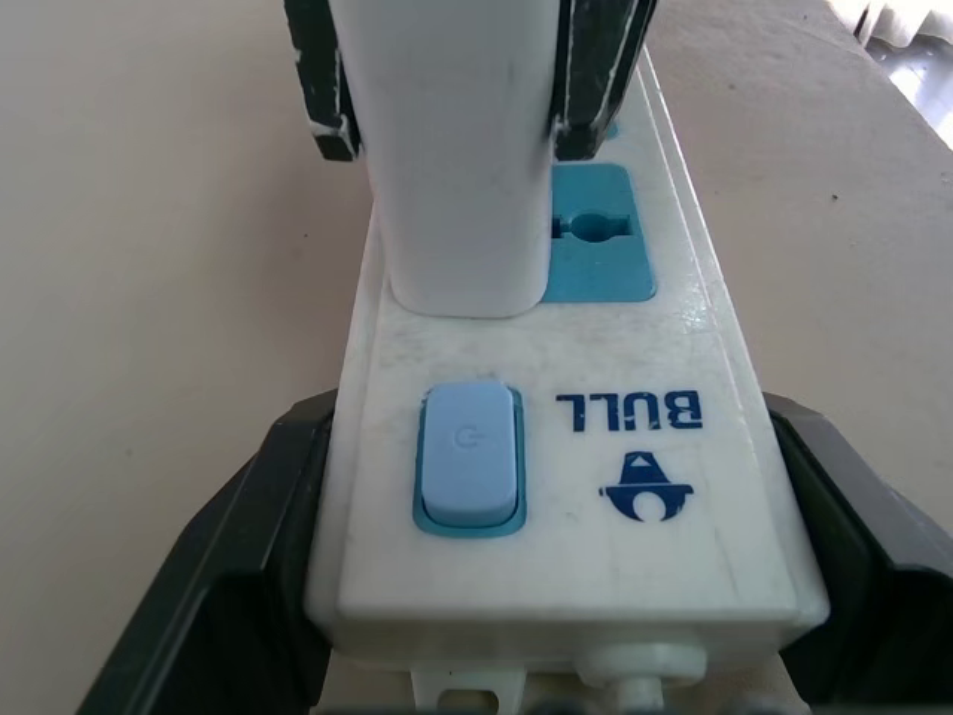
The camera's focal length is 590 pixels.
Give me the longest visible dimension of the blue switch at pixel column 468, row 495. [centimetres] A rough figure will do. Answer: Maybe 2 centimetres.
